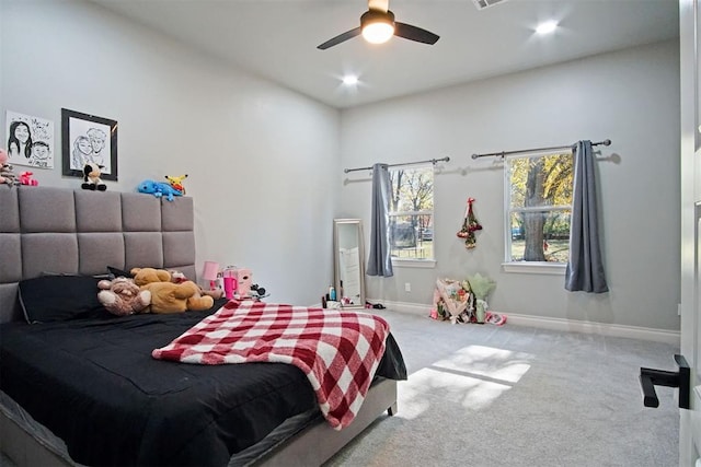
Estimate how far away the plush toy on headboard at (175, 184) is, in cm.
359.8
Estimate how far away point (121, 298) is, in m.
2.604
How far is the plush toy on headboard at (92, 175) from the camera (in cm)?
297.9
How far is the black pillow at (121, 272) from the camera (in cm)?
294.2
